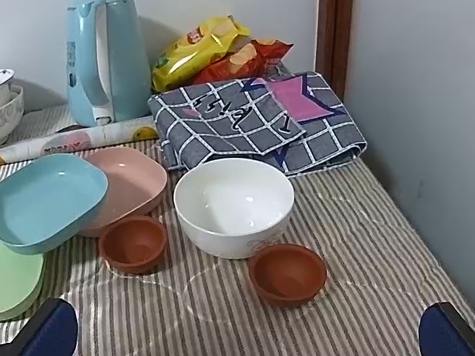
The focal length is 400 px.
Question: Suppose the photo fades out column by column, beginning on the right. Is the blue kettle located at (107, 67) gone before the middle of the picture?
a: no b: yes
Answer: a

Question: Would the left arm have the shorter reach to the blue kettle, if arms stood at the photo's left and right edges?
a: no b: yes
Answer: b

